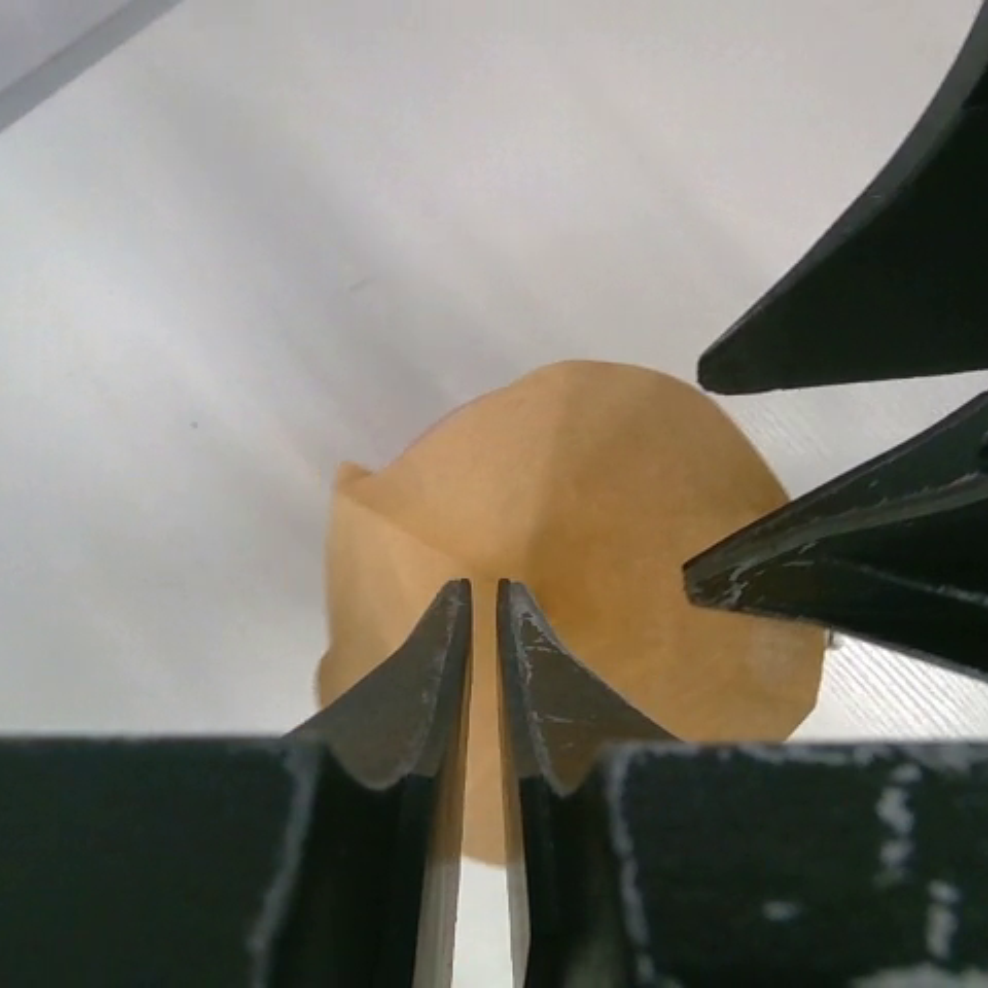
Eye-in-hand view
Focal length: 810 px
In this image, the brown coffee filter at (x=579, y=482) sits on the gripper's right.
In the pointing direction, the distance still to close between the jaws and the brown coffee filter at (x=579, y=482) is 4 centimetres.
